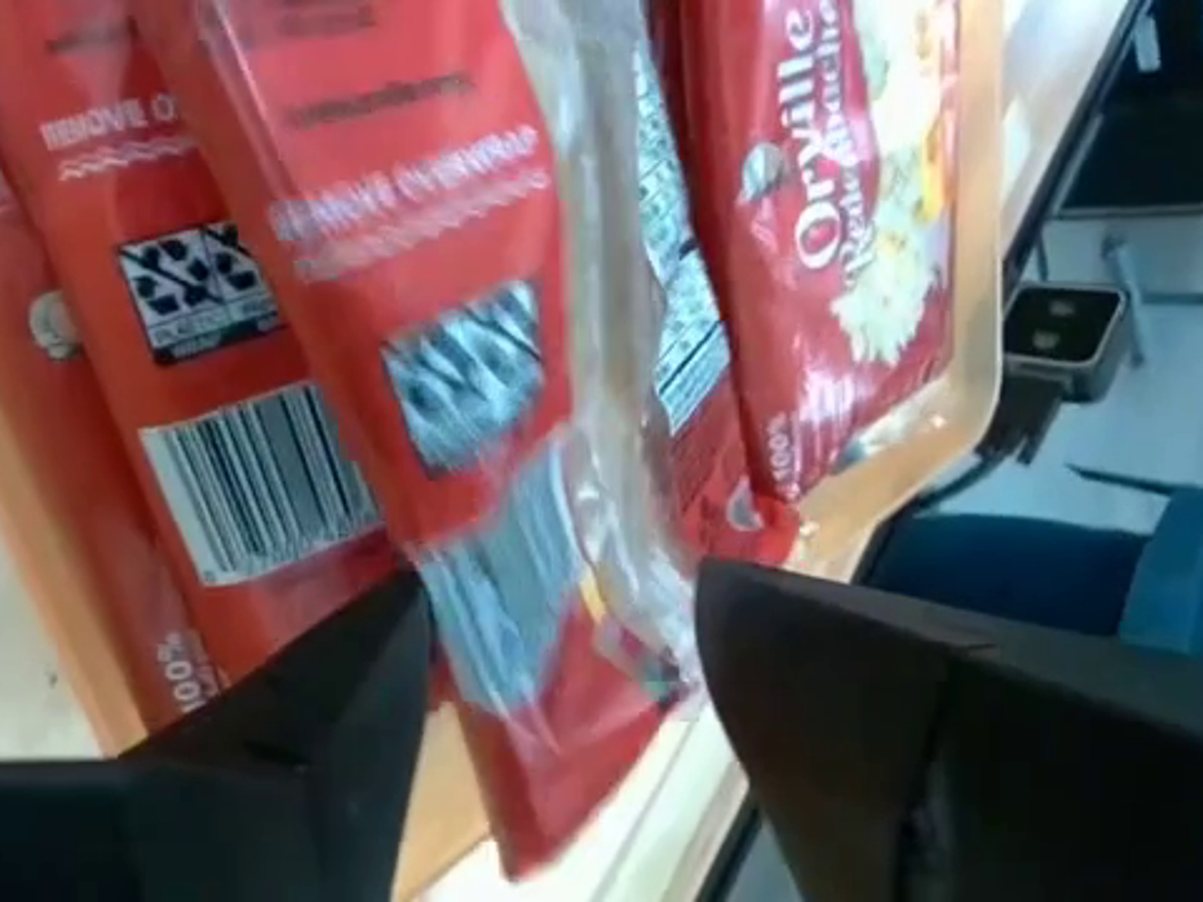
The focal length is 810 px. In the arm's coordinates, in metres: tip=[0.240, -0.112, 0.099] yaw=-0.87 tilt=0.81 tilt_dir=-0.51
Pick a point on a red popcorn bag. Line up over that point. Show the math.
Red popcorn bag: pixel (254, 484)
Where the gripper would land: (529, 592)
Offset right in the picture ~ -0.029 m
Offset up in the picture ~ 0.017 m
Picture right, in the arm's axes = (cos(yaw), sin(yaw)) = (cos(-0.87), sin(-0.87)) = (0.645, -0.764)
Picture up, in the arm's axes = (-sin(yaw), cos(yaw)) = (0.764, 0.645)
Move = offset right * picture right + offset up * picture up = -0.029 * (0.645, -0.764) + 0.017 * (0.764, 0.645) = (-0.006, 0.033) m
New position = tip + move = (0.240, -0.112) + (-0.006, 0.033) = (0.234, -0.079) m
Length of the move = sqrt((-0.006)**2 + 0.033**2) = 0.034 m
Lined up already (within 0.02 m)? 0.034 >= 0.02, so no
